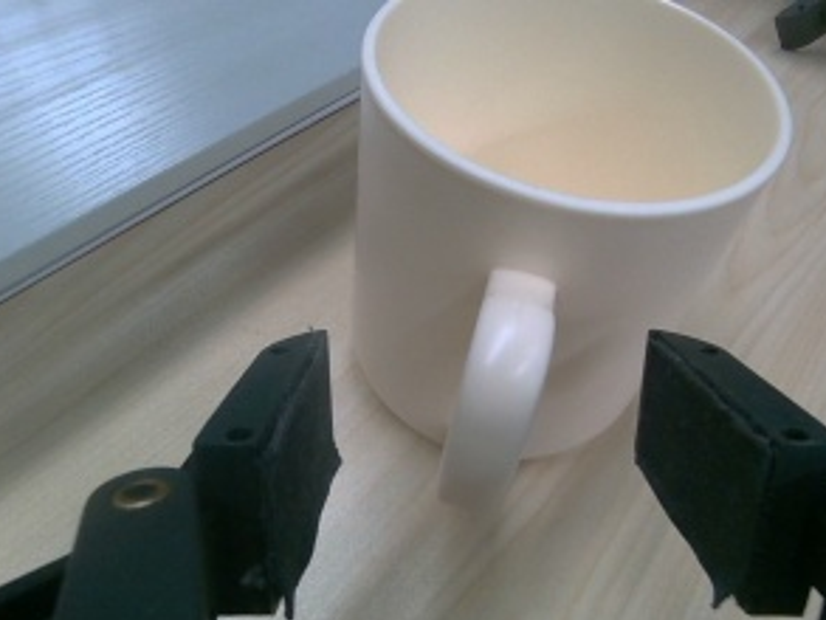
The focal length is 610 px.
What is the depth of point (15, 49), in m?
0.228
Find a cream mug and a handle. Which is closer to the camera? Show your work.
Cream mug: at (576, 119), depth ~ 16.6 cm
Handle: at (506, 370), depth ~ 9.4 cm
Compare the depths: 9.4 < 16.6
Closer: handle
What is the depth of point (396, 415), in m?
0.170
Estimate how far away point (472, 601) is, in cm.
14.3
